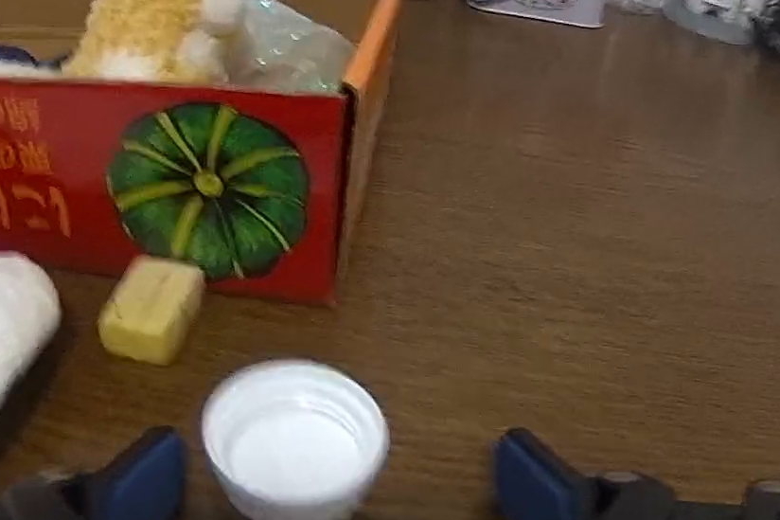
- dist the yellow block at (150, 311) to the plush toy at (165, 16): 9.5 centimetres
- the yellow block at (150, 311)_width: 2.5 centimetres
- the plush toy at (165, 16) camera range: 21.2 centimetres
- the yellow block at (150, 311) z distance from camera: 19.4 centimetres
